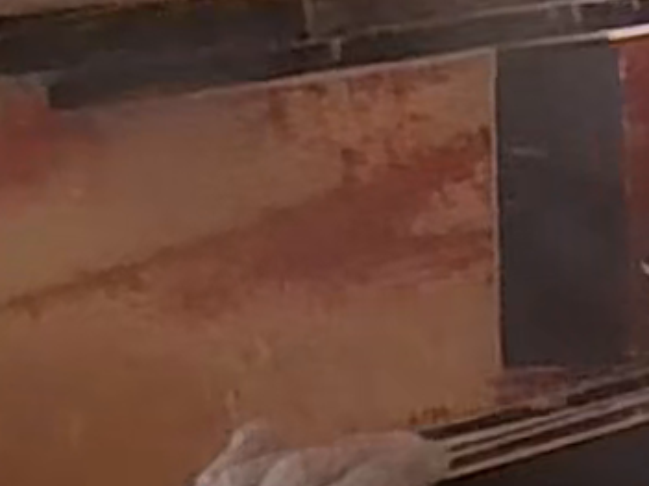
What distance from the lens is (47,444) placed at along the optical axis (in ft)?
2.132

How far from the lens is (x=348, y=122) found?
66.6cm

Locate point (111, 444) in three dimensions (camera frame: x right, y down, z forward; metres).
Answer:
(-0.091, 0.088, 0.650)

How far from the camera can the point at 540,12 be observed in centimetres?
65.0

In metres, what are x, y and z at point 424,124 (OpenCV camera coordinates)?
(0.046, -0.055, 0.663)

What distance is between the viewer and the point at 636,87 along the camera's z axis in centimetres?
64.5

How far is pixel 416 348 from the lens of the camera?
2.135 feet

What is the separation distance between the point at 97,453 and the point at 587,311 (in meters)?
0.224

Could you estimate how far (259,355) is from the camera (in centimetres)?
65.3

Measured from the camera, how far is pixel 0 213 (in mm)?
659

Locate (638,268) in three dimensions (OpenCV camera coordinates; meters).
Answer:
(0.141, 0.012, 0.631)

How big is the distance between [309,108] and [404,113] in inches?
1.72

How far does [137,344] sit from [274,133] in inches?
4.42

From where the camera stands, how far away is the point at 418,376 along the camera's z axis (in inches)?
25.56

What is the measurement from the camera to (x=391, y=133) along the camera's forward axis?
26.19 inches
